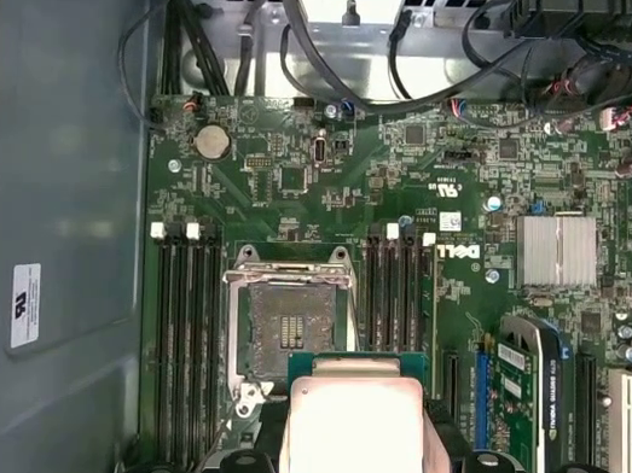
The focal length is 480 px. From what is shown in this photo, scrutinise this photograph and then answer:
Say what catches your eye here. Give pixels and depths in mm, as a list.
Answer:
- cpu [355,431]: 149 mm
- silver heatsink [558,251]: 279 mm
- open black socket [288,323]: 288 mm

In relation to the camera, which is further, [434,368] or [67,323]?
[434,368]

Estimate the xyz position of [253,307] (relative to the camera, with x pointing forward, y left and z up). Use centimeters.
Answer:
(28.9, 3.7, -4.2)

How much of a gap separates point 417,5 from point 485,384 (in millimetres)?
236

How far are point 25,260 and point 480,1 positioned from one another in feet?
0.93

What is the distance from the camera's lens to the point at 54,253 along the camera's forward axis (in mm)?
199

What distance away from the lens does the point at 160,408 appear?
289mm

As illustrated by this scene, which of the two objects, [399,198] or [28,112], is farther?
[399,198]

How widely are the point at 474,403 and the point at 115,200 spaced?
0.775ft

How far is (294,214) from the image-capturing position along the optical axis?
292 mm

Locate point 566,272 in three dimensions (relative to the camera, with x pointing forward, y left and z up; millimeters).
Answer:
(277, -147, -21)

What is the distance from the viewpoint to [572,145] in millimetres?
290

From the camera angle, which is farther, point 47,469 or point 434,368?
point 434,368

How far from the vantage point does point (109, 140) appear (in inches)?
9.68

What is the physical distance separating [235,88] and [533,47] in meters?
0.18

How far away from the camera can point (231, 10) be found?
0.31 metres

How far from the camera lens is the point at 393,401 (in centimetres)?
14.8

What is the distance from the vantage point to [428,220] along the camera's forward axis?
0.953ft
